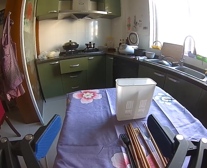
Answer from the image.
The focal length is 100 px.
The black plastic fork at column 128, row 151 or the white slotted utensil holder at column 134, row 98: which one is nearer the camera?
black plastic fork
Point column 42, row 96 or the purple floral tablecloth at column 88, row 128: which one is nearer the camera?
purple floral tablecloth at column 88, row 128
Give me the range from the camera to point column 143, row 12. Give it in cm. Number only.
145.8
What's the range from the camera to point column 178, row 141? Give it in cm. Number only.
5.6
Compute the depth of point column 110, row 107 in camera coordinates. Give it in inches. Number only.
18.6
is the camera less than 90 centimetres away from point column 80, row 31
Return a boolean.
False
